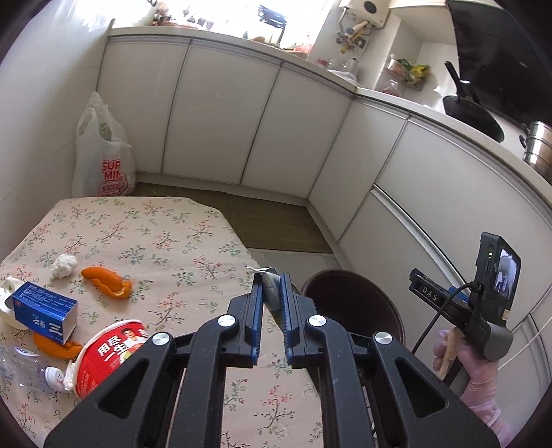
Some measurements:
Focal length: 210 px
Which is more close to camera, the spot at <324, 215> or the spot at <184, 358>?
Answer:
spot at <184, 358>
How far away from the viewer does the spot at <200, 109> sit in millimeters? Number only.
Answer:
773
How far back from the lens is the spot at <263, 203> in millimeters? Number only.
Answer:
1170
